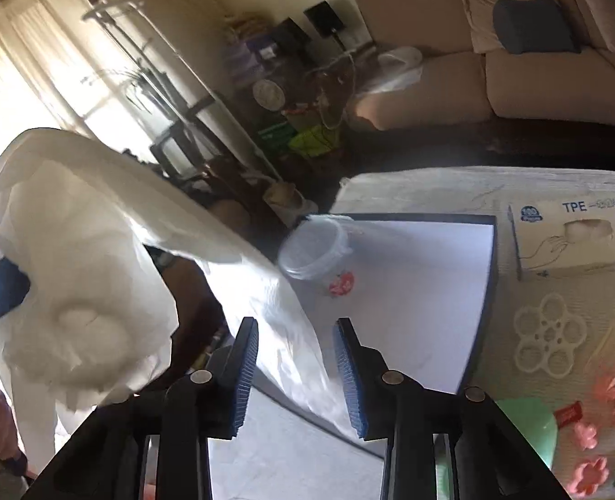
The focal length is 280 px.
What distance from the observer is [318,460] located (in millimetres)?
307

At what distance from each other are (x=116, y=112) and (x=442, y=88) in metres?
1.612

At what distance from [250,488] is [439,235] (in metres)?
0.465

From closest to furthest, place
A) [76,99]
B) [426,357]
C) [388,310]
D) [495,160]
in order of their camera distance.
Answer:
[426,357], [388,310], [495,160], [76,99]

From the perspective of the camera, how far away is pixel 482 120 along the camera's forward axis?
0.754 m

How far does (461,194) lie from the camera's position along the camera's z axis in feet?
1.523

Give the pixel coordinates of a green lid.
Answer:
[531,421]

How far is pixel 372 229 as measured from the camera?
404 millimetres

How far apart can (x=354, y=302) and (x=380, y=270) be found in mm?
72

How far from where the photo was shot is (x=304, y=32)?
55.27 inches

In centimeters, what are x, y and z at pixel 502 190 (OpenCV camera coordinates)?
(35.4, -10.6, 40.8)

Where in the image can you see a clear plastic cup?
[315,245]

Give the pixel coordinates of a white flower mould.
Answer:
[547,335]

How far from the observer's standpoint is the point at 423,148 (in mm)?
1010

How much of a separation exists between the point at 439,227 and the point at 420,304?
0.415ft

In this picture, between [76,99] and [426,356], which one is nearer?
[426,356]

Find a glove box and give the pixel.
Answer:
(577, 234)

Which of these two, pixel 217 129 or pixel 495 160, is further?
pixel 217 129

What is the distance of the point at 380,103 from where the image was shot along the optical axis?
960 millimetres

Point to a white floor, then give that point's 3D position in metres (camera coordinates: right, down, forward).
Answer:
(285, 471), at (-0.027, 0.321, 0.313)

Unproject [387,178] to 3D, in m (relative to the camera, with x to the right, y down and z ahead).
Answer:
(0.184, -0.163, 0.606)

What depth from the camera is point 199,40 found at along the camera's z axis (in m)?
1.380
